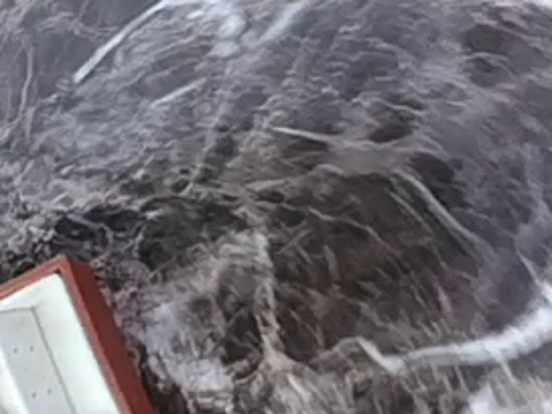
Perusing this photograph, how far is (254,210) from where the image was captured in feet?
0.675

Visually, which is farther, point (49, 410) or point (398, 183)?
point (398, 183)

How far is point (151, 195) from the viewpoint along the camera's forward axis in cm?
20.8

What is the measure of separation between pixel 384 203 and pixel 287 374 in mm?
57

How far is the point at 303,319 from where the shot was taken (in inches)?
7.80

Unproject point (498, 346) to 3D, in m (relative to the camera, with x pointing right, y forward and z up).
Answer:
(0.065, 0.193, -0.041)

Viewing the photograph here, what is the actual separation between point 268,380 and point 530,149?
0.348 ft

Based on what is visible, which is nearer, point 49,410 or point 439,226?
point 49,410

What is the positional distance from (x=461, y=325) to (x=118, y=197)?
10.9 centimetres

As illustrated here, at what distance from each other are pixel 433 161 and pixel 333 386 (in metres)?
0.073

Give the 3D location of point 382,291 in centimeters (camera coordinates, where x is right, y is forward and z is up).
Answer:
(3.1, 19.9, -2.4)

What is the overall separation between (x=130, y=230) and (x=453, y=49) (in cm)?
11.5

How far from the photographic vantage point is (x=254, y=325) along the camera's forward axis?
0.652 ft

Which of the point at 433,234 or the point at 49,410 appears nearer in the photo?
the point at 49,410

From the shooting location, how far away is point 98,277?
20.3 cm

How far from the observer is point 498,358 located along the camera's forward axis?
0.633ft

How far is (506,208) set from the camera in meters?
0.202

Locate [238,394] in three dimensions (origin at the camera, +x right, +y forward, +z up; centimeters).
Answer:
(-1.1, 19.5, -5.4)

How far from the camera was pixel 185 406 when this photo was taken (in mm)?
195

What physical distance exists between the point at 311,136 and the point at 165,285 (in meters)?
0.062

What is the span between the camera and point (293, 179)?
20.7cm
